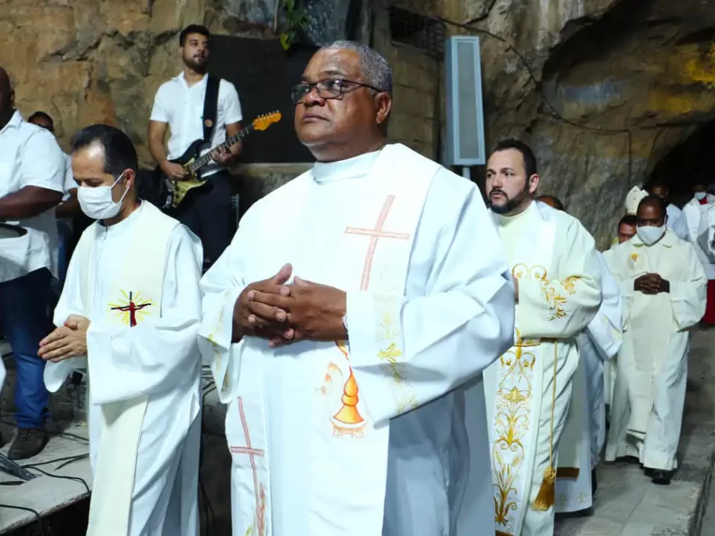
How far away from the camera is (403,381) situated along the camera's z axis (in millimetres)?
2151

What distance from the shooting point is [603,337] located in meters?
4.94

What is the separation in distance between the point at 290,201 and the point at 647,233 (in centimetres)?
422

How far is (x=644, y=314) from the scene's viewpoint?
19.9 ft

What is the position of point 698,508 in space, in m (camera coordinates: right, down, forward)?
(2.17, 1.53, 5.25)

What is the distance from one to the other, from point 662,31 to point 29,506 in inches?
458

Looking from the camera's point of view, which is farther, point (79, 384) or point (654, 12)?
point (654, 12)

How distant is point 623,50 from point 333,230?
1148 cm

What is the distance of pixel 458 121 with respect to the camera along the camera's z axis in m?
10.5

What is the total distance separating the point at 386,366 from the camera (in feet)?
7.04

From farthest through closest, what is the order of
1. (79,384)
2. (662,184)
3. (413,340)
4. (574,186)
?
(574,186) → (662,184) → (79,384) → (413,340)

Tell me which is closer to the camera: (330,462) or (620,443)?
(330,462)

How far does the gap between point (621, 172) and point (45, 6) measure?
856cm

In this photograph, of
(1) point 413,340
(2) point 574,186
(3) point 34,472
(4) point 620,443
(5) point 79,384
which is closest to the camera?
(1) point 413,340

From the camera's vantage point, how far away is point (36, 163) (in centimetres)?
442

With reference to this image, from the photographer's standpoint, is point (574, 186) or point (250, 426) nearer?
point (250, 426)

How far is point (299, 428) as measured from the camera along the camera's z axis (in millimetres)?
2333

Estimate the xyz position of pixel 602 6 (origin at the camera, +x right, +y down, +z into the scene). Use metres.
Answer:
(3.39, -3.62, 11.44)

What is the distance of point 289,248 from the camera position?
248cm

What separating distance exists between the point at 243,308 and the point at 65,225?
14.4ft

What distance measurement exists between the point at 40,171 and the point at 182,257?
1489 millimetres

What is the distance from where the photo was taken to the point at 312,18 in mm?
8606

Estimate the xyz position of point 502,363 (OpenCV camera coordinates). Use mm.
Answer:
(722, 476, 4099)
